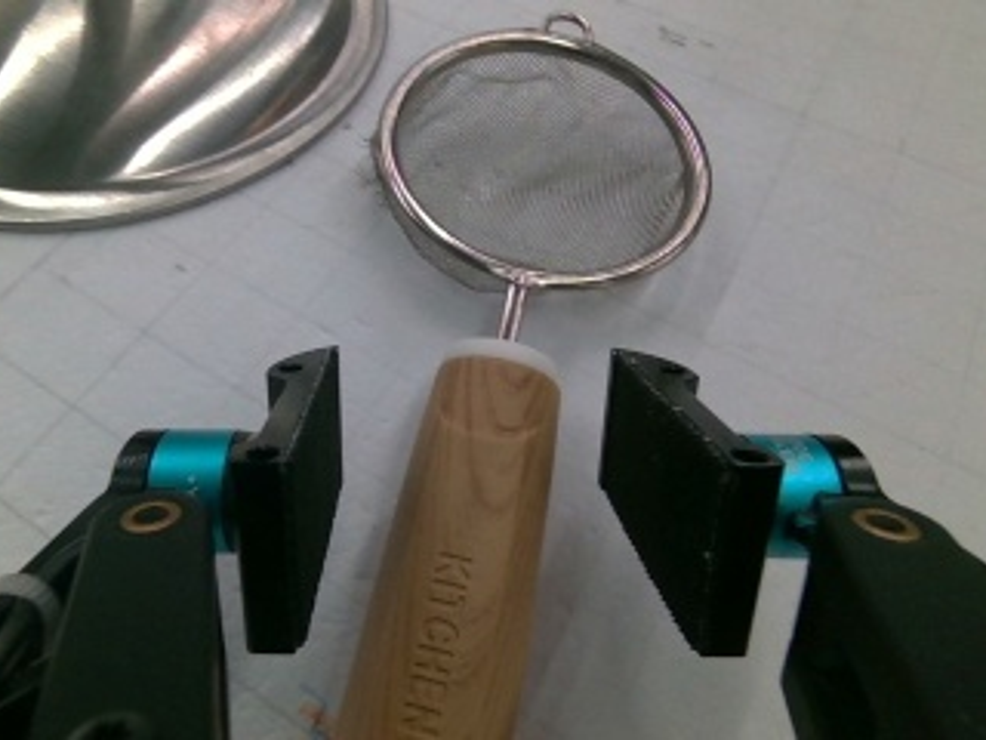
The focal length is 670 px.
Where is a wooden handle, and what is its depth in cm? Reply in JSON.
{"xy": [435, 686], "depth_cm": 8.5}
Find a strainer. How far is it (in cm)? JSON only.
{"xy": [543, 164], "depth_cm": 15.4}
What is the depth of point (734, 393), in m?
0.130
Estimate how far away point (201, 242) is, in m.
0.146
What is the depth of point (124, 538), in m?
0.060
